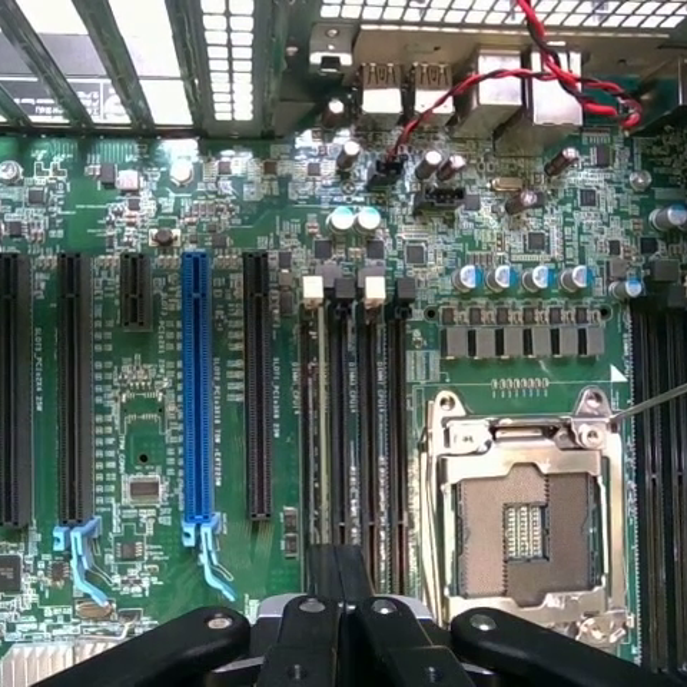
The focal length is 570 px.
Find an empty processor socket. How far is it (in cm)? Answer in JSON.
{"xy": [533, 531], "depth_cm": 20.4}
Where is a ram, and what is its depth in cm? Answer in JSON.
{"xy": [319, 430], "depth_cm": 20.0}
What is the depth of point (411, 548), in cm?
20.1
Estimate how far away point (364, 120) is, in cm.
19.8
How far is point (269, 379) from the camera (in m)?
0.20
